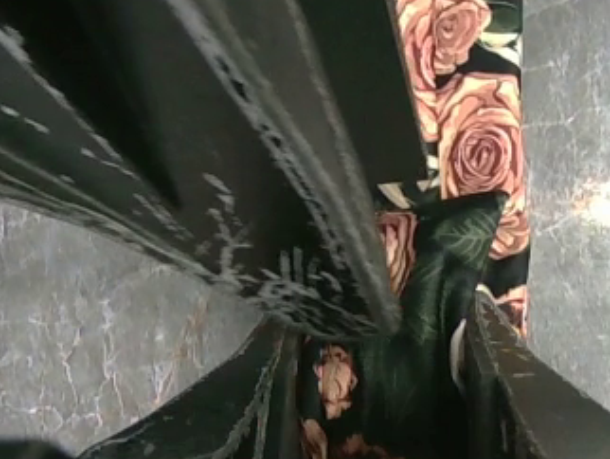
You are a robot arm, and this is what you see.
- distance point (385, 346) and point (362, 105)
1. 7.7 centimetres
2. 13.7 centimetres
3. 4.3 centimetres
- 3
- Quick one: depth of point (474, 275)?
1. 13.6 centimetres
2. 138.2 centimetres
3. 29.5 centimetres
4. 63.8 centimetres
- 1
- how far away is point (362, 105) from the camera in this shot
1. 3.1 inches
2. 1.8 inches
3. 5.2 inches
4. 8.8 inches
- 3
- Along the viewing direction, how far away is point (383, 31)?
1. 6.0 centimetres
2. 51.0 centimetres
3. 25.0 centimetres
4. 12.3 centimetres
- 4
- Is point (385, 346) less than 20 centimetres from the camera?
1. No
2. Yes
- 2
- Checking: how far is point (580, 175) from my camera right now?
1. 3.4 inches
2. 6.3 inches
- 2
